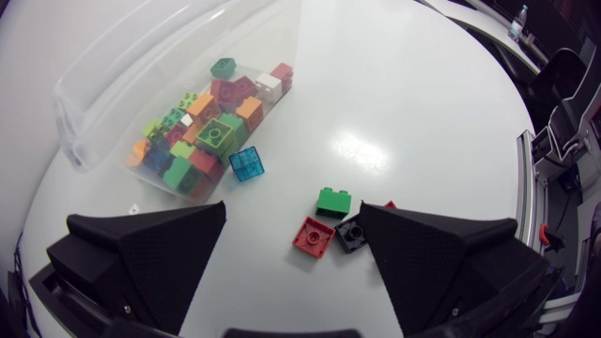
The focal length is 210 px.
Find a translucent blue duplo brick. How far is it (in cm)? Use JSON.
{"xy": [247, 165], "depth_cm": 22.9}
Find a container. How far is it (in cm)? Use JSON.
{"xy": [254, 36], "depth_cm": 17.2}
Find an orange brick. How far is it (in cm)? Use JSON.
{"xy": [249, 111], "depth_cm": 24.3}
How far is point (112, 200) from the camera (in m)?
0.233
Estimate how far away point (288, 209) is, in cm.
22.7
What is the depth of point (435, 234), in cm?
4.9
